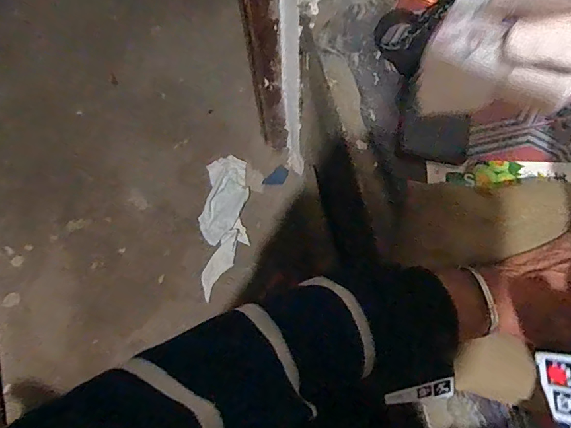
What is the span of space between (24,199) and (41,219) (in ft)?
0.24

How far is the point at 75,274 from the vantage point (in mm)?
1037

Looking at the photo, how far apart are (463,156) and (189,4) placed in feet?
3.54

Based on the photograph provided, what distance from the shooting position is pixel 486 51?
12.80 inches

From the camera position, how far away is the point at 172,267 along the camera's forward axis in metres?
1.04

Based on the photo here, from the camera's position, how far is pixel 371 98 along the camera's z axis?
1.545ft

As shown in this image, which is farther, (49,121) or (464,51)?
(49,121)

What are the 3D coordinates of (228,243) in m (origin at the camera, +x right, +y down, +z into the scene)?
(-0.143, 0.074, 1.030)

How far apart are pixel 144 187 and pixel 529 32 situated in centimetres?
99.7

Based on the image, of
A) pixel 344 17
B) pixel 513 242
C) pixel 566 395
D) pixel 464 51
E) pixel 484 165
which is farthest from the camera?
pixel 344 17

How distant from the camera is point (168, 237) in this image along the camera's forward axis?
106.4cm

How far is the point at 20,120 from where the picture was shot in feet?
3.64

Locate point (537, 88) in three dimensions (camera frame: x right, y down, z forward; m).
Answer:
(0.211, -0.105, 0.342)

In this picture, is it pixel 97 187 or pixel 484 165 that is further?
pixel 97 187

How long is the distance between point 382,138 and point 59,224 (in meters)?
0.94

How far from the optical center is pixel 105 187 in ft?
3.61

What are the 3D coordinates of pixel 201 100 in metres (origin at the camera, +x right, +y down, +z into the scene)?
(-0.235, -0.318, 1.139)

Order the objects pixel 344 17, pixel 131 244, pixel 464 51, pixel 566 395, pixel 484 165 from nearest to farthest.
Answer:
pixel 566 395 → pixel 464 51 → pixel 484 165 → pixel 344 17 → pixel 131 244

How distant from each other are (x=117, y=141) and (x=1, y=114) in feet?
0.97

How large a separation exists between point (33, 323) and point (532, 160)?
3.640 ft

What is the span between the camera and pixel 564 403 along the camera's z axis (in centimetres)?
23.4

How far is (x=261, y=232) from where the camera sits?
1.05 m

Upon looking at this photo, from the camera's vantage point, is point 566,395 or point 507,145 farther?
point 507,145
